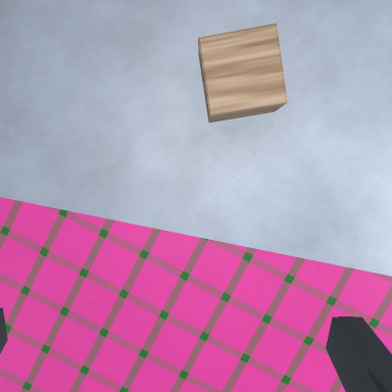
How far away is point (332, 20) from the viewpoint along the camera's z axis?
10.45 inches

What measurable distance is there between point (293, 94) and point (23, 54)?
178mm

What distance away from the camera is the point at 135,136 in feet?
0.90

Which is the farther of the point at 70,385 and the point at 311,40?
the point at 70,385

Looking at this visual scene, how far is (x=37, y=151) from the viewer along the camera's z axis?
27.5cm

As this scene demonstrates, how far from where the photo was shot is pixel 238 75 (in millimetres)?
227

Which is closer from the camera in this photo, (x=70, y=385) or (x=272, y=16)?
(x=272, y=16)

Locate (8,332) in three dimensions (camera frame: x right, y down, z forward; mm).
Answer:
(-132, 96, 286)

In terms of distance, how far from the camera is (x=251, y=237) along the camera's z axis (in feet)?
0.91

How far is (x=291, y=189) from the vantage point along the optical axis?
274 mm

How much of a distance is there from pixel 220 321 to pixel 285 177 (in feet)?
0.34

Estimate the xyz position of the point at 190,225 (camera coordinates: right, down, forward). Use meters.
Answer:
(-0.004, 0.019, 0.277)

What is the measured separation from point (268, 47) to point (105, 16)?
0.11 m

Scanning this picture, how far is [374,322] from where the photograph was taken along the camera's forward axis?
28.0cm

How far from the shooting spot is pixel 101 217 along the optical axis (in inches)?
10.96

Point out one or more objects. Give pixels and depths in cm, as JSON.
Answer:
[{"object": "block", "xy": [242, 73], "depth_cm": 22.7}]

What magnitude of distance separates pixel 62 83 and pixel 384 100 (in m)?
0.21
